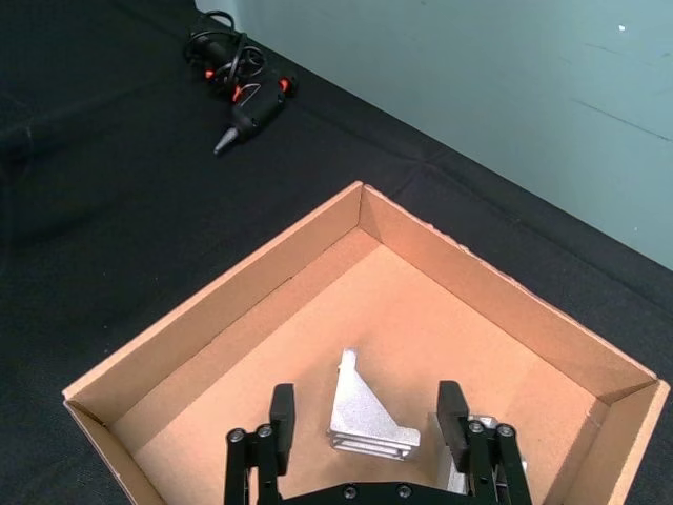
Of the box floor at column 421, row 315 and the silver angle iron at column 364, row 421, the camera is farther from the box floor.
Looking at point column 636, row 122 and point column 342, row 257, what sits nearer the lens is point column 342, row 257.
Seen from the camera, point column 325, row 439 lies at a depth of 20.9 centimetres.
